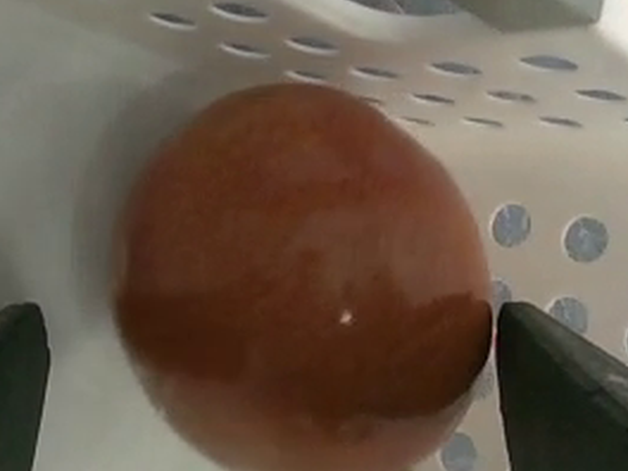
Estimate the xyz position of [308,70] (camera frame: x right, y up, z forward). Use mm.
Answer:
(-1, 27, 151)

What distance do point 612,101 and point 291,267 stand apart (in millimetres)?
53

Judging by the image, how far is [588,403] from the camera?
104mm

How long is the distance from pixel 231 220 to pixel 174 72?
4.0cm

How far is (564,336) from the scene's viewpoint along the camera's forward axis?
123mm

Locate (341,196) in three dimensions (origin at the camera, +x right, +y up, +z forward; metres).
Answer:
(0.004, 0.006, 0.131)

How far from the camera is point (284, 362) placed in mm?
129

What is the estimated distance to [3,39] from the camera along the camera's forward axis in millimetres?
136

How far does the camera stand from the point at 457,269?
0.450ft

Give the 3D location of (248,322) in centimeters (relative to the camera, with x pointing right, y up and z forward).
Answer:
(-0.9, -1.2, 12.9)

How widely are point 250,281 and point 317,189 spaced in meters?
0.016

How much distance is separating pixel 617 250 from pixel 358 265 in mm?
55

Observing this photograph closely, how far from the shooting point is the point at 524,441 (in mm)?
131

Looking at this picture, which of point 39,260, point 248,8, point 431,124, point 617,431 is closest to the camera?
point 617,431

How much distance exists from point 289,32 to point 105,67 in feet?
0.114

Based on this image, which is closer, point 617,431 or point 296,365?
point 617,431

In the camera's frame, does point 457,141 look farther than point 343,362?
Yes

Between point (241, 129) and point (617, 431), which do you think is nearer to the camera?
point (617, 431)

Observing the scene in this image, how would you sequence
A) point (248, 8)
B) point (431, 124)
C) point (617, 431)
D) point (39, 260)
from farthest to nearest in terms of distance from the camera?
point (431, 124) → point (39, 260) → point (248, 8) → point (617, 431)

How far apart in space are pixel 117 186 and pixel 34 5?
3.3 centimetres

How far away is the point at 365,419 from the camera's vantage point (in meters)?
0.133

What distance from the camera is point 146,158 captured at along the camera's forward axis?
15.8cm

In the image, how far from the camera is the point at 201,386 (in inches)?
5.31
